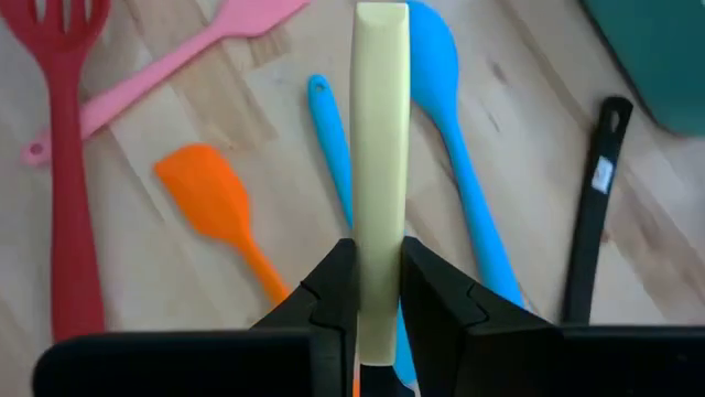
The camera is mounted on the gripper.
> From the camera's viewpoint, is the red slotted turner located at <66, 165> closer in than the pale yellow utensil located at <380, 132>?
no
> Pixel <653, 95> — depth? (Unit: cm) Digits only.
28.0
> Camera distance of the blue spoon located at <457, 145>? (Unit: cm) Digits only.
25.6
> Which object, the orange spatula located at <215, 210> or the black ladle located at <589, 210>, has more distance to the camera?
black ladle
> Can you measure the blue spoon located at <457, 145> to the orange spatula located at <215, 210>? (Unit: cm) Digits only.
17.0
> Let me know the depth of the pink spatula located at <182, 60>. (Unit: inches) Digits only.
9.2
